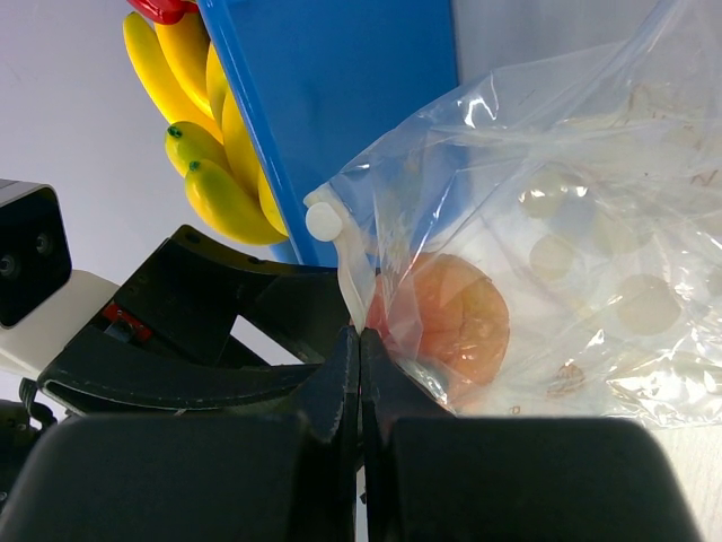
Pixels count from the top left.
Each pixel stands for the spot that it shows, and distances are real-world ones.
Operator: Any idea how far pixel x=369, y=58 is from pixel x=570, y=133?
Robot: 99 millimetres
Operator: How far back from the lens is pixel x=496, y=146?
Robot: 213 millimetres
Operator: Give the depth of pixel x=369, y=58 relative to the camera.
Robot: 208 millimetres
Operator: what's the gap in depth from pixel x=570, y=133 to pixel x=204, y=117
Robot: 150 millimetres
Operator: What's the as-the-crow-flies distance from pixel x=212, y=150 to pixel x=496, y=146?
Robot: 164 millimetres
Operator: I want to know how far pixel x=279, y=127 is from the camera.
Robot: 191 millimetres
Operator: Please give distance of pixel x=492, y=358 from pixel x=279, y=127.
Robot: 133 millimetres
